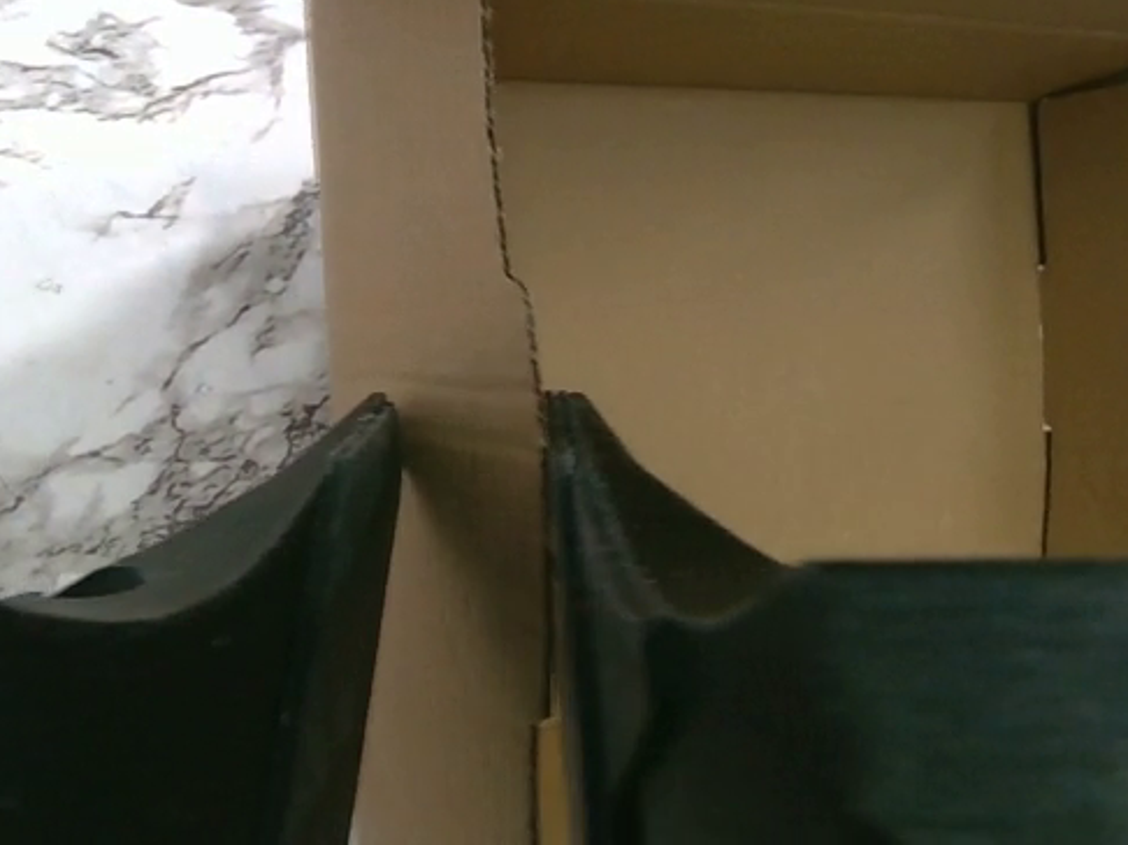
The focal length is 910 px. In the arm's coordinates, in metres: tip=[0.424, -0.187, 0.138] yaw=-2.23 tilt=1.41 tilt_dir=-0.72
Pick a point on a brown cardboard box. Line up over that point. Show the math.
Brown cardboard box: at (709, 31)
Going straight down, the gripper lands at: (470, 413)
Offset right in the picture ≈ 0.054 m
Offset up in the picture ≈ 0.101 m
Picture right, in the arm's axes = (cos(yaw), sin(yaw)) = (cos(-2.23), sin(-2.23)) = (-0.612, -0.790)
Picture up, in the arm's axes = (-sin(yaw), cos(yaw)) = (0.790, -0.612)
Move = offset right * picture right + offset up * picture up = 0.054 * (-0.612, -0.790) + 0.101 * (0.790, -0.612) = (0.047, -0.104) m
Target = tip + move = (0.424, -0.187) + (0.047, -0.104) = (0.471, -0.291) m
Length of the move = sqrt(0.047^2 + (-0.104)^2) = 0.114 m
Lined up before moving (within 0.02 m)? 0.114 >= 0.02, so no
